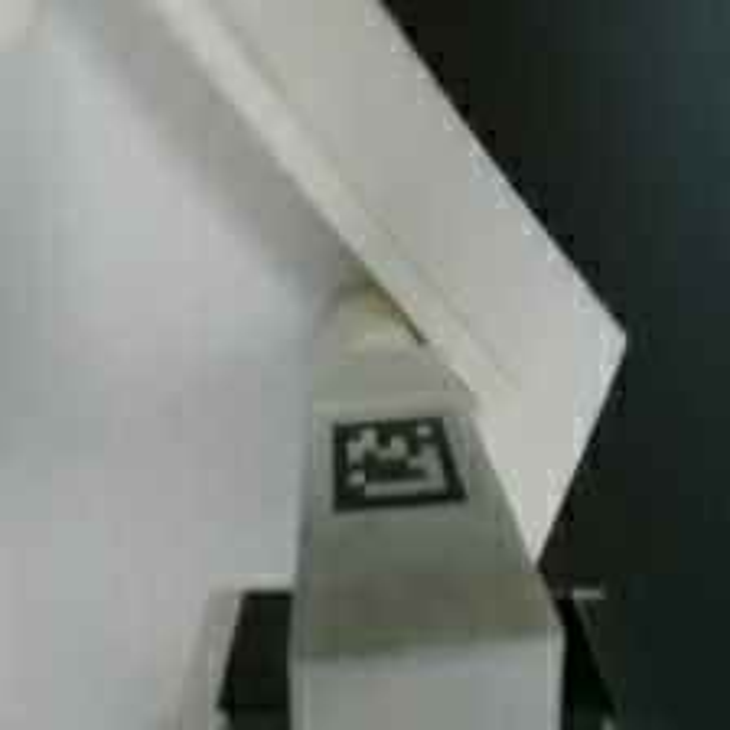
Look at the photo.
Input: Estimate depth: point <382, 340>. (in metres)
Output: 0.127
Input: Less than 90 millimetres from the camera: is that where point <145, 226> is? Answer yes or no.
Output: no
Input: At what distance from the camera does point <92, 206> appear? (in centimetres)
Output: 13.4
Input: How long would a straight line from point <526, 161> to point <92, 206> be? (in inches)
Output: 4.6
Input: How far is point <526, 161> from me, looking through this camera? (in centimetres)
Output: 14.9
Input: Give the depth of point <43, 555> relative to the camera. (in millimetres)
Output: 144
